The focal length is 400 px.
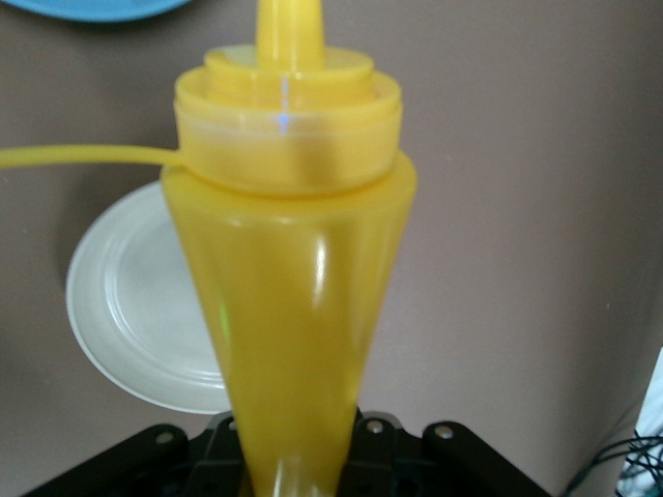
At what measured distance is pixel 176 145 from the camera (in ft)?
0.807

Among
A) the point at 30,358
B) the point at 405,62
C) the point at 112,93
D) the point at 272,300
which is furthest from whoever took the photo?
the point at 30,358

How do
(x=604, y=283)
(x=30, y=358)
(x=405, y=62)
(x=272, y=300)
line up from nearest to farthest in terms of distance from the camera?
1. (x=272, y=300)
2. (x=405, y=62)
3. (x=30, y=358)
4. (x=604, y=283)

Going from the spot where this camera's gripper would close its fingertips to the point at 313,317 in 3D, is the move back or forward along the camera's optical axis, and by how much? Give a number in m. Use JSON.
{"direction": "back", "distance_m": 0.030}

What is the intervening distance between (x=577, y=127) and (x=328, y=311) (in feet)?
0.808

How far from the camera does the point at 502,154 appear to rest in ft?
0.970

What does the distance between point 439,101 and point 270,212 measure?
0.163m

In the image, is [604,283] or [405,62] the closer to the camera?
[405,62]

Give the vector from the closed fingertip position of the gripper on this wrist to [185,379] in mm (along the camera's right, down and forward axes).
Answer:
(-106, 42, 151)

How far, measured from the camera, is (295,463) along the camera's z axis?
0.103 metres

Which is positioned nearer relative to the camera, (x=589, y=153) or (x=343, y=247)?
(x=343, y=247)

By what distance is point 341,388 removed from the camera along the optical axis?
112 mm

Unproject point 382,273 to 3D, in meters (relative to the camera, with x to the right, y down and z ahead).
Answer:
(0.036, 0.018, 0.300)

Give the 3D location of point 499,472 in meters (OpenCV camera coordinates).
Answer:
(0.040, 0.054, 0.096)

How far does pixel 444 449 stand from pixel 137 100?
0.237 m

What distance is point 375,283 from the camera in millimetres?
285

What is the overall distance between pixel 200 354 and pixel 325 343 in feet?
0.751

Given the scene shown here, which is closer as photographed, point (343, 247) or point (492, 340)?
point (343, 247)

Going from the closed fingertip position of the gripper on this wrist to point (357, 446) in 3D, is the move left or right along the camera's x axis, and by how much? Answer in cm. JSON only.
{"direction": "right", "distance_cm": 1.7}

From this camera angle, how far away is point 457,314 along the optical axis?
35.7 cm

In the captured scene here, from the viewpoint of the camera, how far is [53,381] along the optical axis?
12.01 inches

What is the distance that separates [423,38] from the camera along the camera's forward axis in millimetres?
249

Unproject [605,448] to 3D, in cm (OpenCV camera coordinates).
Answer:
(35.1, 25.7, 51.3)

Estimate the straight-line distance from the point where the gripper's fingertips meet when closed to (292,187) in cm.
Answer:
10.1

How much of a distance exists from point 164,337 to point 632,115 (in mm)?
393

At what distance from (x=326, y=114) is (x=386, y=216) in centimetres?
10.2

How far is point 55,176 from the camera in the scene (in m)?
0.240
